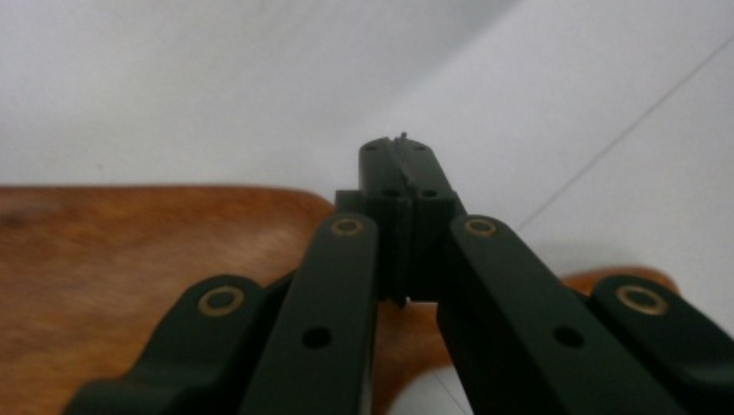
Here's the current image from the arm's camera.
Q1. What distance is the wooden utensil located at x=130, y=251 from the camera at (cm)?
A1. ~10.6 cm

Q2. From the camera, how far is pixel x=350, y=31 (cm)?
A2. ~13.4 cm

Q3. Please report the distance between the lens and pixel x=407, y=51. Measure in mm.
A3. ~136 mm

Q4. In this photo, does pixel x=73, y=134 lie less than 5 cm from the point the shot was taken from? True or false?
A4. False

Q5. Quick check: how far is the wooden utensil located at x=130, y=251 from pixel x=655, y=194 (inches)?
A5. ~7.3 in

